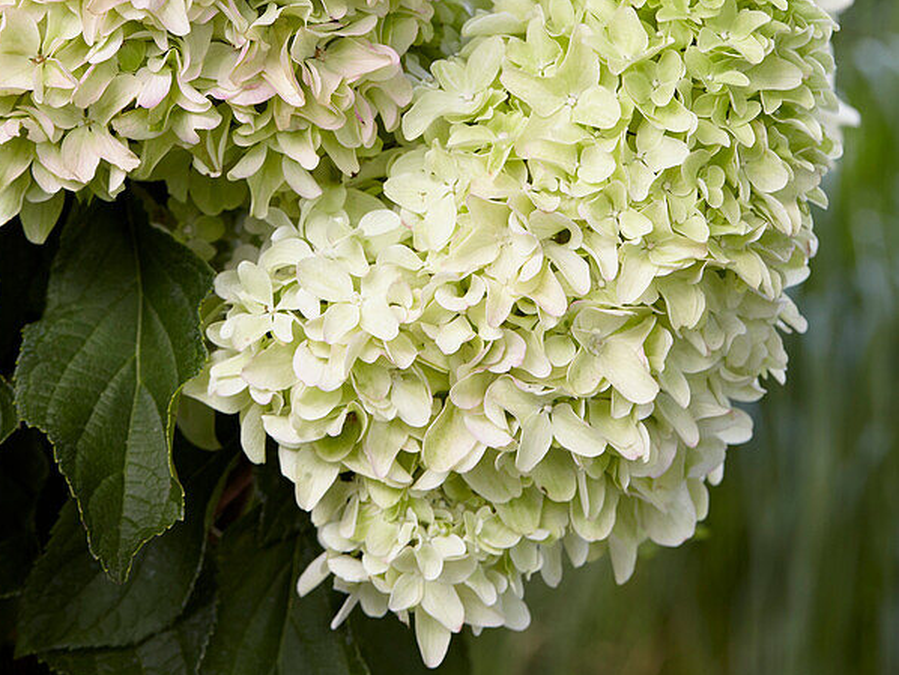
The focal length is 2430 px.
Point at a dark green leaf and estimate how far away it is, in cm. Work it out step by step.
Position in the image: (115, 372)
Edges: (111, 573), (128, 190)
Span in the image = √((128 − 111)² + (573 − 190)²) = 383 px
Actual span ≈ 9.4 cm
Distance = focal length × actual span ÷ span in the image = 2430 × 9.4 ÷ 383 = 59.6 cm
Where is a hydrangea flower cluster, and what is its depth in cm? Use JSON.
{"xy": [547, 278], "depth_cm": 55.7}
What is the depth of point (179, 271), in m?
0.61
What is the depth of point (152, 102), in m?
0.56
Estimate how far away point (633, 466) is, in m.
0.58
